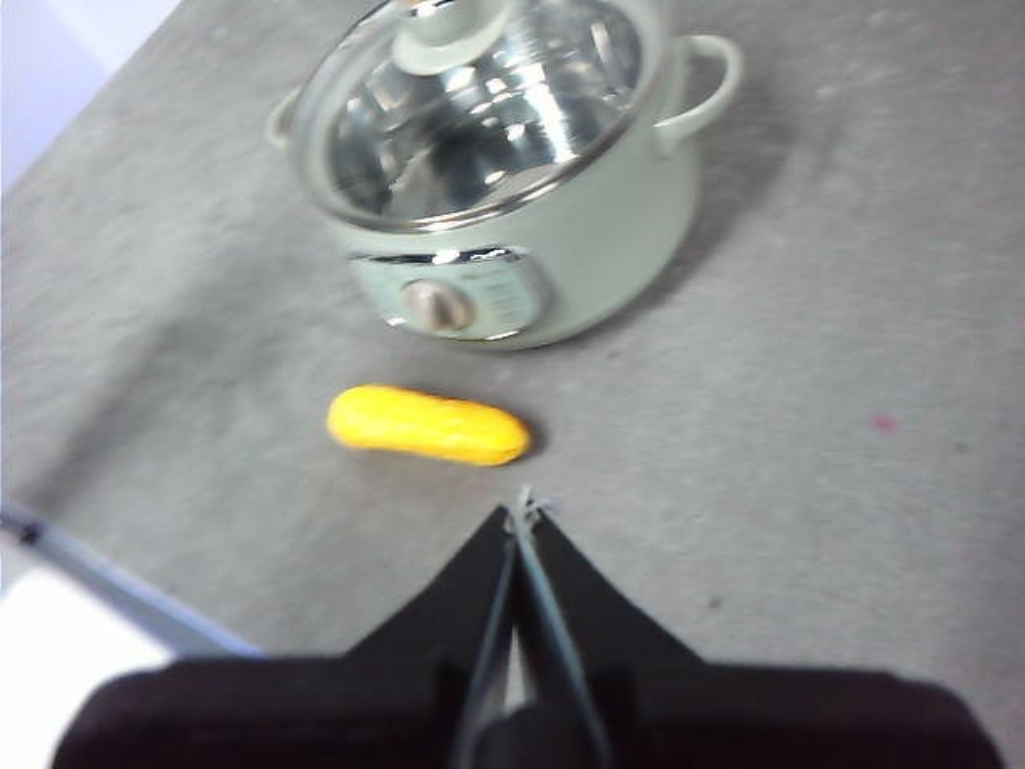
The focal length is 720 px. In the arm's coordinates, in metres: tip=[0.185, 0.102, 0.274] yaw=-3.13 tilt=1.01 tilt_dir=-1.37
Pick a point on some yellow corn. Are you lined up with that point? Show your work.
Yellow corn: at (372, 415)
Where the gripper would land if lowered vertically: (677, 743)
Gap right in the picture ≈ -0.162 m
Gap up in the picture ≈ 0.181 m
Picture right, in the arm's axes = (cos(yaw), sin(yaw)) = (cos(-3.13), sin(-3.13)) = (-1.000, -0.012)
Picture up, in the arm's axes = (-sin(yaw), cos(yaw)) = (0.012, -1.000)
Move = gap right × picture right + gap up × picture up = -0.162 × (-1.000, -0.012) + 0.181 × (0.012, -1.000) = (0.164, -0.179) m
New position = tip + move = (0.185, 0.102) + (0.164, -0.179) = (0.349, -0.077) m
Distance to move = √(0.164² + (-0.179)²) = 0.243 m
Lined up (within 0.02 m)? 0.243 ≥ 0.02, so no
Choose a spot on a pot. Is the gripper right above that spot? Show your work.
Pot: at (497, 152)
Where the gripper would land if lowered vertically: (677, 743)
Gap right in the picture ≈ -0.079 m
Gap up in the picture ≈ 0.374 m
Picture right, in the arm's axes = (cos(yaw), sin(yaw)) = (cos(-3.13), sin(-3.13)) = (-1.000, -0.012)
Picture up, in the arm's axes = (-sin(yaw), cos(yaw)) = (0.012, -1.000)
Move = gap right × picture right + gap up × picture up = -0.079 × (-1.000, -0.012) + 0.374 × (0.012, -1.000) = (0.083, -0.373) m
New position = tip + move = (0.185, 0.102) + (0.083, -0.373) = (0.268, -0.271) m
Distance to move = √(0.083² + (-0.373)²) = 0.382 m
Lined up (within 0.02 m)? 0.382 ≥ 0.02, so no
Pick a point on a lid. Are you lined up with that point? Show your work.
Lid: at (450, 111)
Where the gripper would land if lowered vertically: (677, 743)
Gap right in the picture ≈ -0.104 m
Gap up in the picture ≈ 0.388 m
Picture right, in the arm's axes = (cos(yaw), sin(yaw)) = (cos(-3.13), sin(-3.13)) = (-1.000, -0.012)
Picture up, in the arm's axes = (-sin(yaw), cos(yaw)) = (0.012, -1.000)
Move = gap right × picture right + gap up × picture up = -0.104 × (-1.000, -0.012) + 0.388 × (0.012, -1.000) = (0.109, -0.387) m
New position = tip + move = (0.185, 0.102) + (0.109, -0.387) = (0.294, -0.285) m
Distance to move = √(0.109² + (-0.387)²) = 0.402 m
Lined up (within 0.02 m)? 0.402 ≥ 0.02, so no
